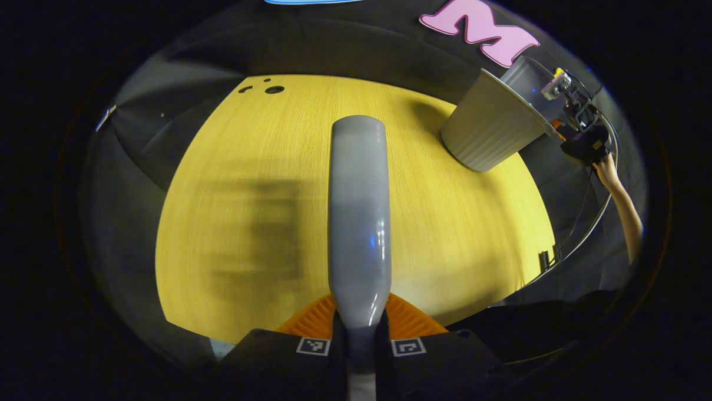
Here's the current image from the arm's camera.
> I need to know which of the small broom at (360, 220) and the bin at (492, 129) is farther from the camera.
the bin
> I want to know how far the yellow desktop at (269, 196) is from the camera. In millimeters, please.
283 mm
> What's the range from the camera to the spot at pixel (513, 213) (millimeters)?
407 mm
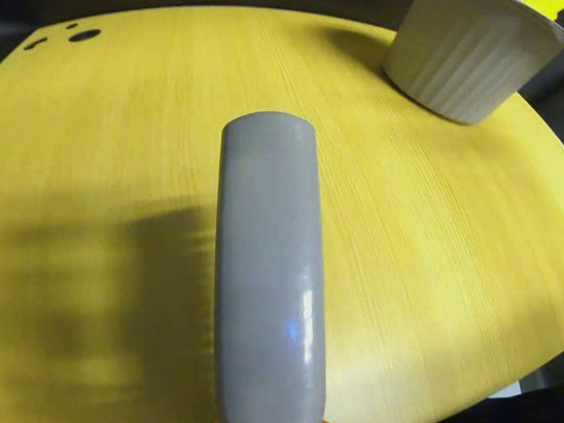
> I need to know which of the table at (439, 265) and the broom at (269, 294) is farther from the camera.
the table
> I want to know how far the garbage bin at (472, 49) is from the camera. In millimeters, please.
310 mm
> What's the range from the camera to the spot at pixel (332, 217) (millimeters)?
282 mm
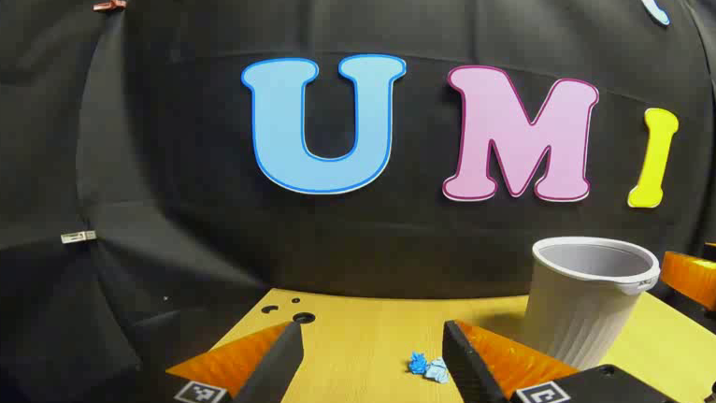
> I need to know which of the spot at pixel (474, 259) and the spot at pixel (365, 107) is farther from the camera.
the spot at pixel (474, 259)
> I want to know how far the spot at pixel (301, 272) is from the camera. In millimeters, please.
677 mm
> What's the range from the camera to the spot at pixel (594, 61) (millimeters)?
434 mm
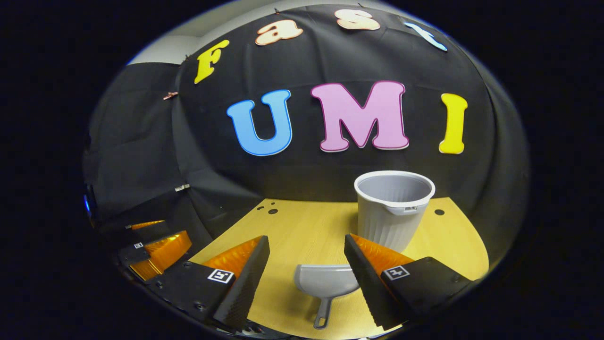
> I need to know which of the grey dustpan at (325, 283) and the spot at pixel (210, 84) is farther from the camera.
the spot at pixel (210, 84)
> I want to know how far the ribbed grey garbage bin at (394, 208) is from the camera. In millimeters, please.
227 mm
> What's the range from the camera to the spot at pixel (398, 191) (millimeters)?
384 mm
